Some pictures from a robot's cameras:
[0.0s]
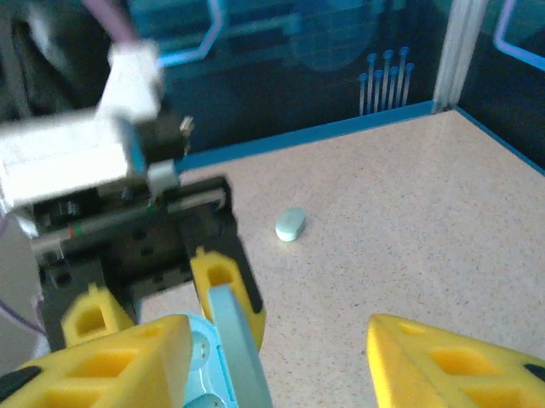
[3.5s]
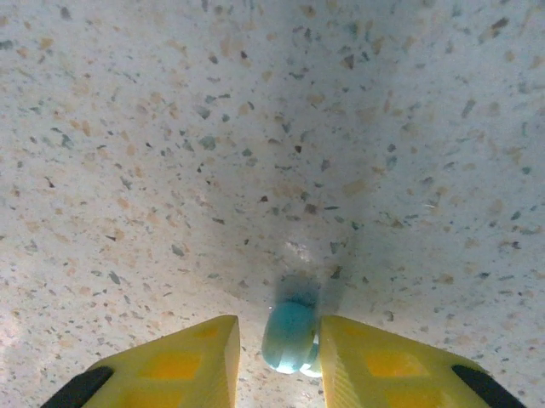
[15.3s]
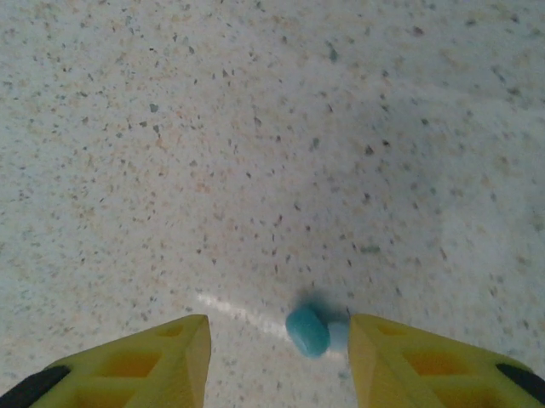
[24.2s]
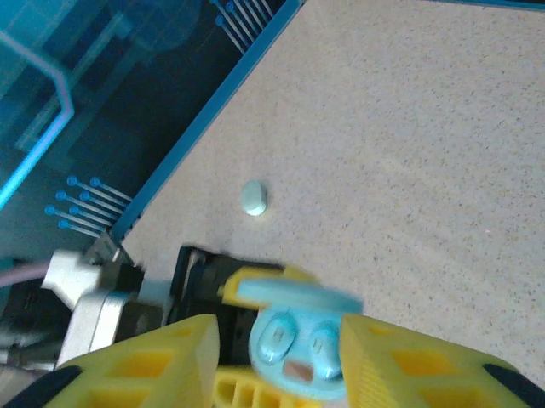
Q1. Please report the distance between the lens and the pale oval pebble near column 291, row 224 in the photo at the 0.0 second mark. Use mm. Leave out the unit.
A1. 535

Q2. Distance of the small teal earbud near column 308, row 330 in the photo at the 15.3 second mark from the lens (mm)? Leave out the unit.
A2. 133

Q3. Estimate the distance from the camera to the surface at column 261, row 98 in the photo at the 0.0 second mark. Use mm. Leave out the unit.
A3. 726

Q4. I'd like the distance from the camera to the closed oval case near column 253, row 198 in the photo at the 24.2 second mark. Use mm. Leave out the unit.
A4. 552

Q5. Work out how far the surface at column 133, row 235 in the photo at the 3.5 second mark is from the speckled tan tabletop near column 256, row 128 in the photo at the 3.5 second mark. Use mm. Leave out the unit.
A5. 49

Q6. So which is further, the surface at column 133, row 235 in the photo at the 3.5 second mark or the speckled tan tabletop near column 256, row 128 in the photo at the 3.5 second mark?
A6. surface at column 133, row 235 in the photo at the 3.5 second mark

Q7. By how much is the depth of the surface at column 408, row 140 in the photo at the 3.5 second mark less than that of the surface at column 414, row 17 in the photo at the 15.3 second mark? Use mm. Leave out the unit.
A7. 40

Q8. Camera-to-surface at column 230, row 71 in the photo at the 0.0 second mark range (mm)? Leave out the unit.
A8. 673

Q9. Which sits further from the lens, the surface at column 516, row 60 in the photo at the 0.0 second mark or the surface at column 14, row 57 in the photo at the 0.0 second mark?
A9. surface at column 516, row 60 in the photo at the 0.0 second mark

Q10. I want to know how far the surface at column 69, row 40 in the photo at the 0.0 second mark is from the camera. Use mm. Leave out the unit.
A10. 153

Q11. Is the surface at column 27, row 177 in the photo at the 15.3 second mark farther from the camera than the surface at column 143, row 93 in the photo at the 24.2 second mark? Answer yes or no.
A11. no

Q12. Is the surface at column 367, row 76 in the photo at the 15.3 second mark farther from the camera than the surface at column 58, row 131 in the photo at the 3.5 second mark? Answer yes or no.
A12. yes

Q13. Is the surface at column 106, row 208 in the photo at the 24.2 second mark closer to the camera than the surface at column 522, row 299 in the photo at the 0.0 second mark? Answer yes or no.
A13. no

